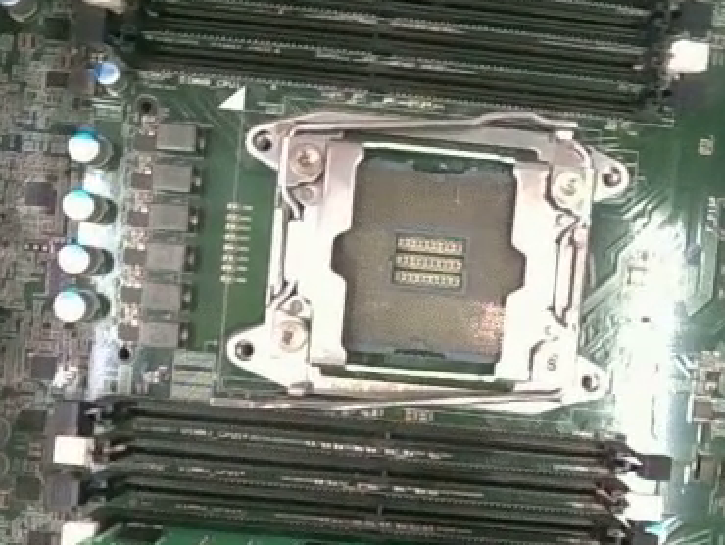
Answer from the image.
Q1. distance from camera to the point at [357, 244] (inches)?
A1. 8

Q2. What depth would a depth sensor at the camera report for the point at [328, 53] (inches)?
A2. 8

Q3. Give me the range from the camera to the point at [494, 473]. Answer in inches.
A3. 8

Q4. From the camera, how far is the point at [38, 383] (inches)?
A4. 8

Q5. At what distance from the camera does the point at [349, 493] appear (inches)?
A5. 8

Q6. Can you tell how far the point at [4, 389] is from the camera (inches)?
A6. 8

